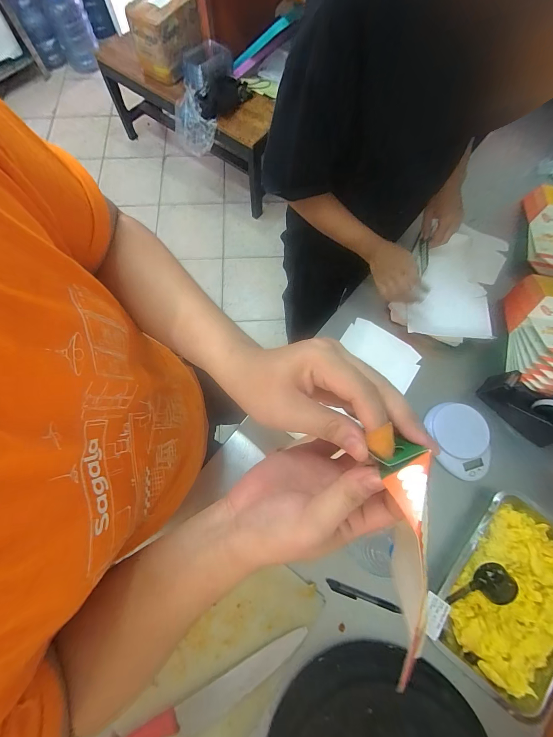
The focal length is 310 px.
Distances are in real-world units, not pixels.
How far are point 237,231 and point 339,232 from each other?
4.582 feet

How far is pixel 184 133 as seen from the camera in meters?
1.573

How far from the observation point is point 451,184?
0.634 m

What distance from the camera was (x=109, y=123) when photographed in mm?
2050

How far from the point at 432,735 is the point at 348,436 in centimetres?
60.9

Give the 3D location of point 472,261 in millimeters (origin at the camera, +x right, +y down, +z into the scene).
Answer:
(458, -254, 745)

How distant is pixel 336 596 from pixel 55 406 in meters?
0.587

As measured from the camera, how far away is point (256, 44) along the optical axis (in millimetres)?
1574

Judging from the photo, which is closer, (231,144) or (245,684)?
(245,684)

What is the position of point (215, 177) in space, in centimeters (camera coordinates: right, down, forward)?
(-38.9, -119.6, 189.0)

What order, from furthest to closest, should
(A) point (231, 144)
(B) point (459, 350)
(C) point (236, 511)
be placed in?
(A) point (231, 144)
(B) point (459, 350)
(C) point (236, 511)

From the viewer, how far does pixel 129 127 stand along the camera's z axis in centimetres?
195.0

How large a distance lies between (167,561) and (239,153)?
1.773m

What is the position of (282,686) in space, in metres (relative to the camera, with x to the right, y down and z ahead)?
(0.007, 0.521, 0.515)

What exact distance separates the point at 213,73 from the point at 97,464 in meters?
1.946

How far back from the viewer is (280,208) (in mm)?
1858

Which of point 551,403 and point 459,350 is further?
point 459,350

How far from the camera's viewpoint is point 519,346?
2.203 ft

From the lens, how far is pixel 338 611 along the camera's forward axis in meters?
0.560

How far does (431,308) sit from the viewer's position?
700mm

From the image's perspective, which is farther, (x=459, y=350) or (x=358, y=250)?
(x=459, y=350)

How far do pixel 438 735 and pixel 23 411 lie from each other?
2.409ft

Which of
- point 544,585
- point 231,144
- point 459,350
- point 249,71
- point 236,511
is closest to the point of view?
point 236,511
